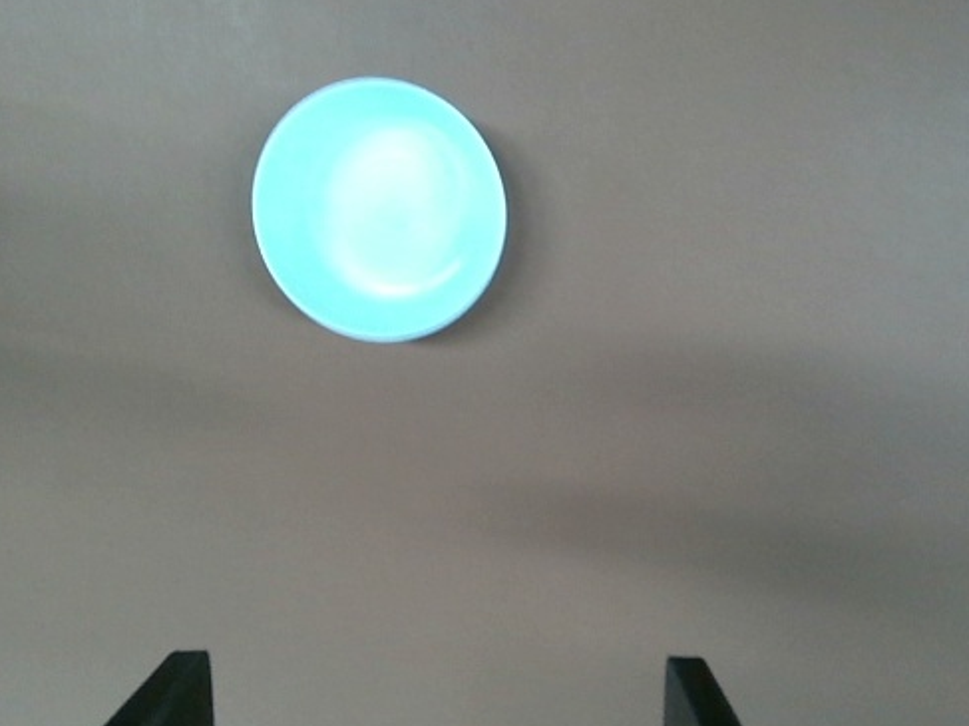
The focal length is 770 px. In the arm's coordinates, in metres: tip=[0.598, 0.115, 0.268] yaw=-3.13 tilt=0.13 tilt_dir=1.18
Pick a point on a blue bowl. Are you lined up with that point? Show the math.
Blue bowl: at (379, 209)
Going straight down, the gripper lands at: (497, 386)
Gap right in the picture ~ -0.060 m
Gap up in the picture ~ 0.095 m
Picture right, in the arm's axes = (cos(yaw), sin(yaw)) = (cos(-3.13), sin(-3.13)) = (-1.000, -0.012)
Picture up, in the arm's axes = (-sin(yaw), cos(yaw)) = (0.012, -1.000)
Move = gap right * picture right + gap up * picture up = -0.060 * (-1.000, -0.012) + 0.095 * (0.012, -1.000) = (0.061, -0.094) m
Target = tip + move = (0.598, 0.115) + (0.061, -0.094) = (0.659, 0.021) m
Distance to move = sqrt(0.061**2 + (-0.094)**2) = 0.112 m
Lined up (within 0.02 m)? 0.112 >= 0.02, so no
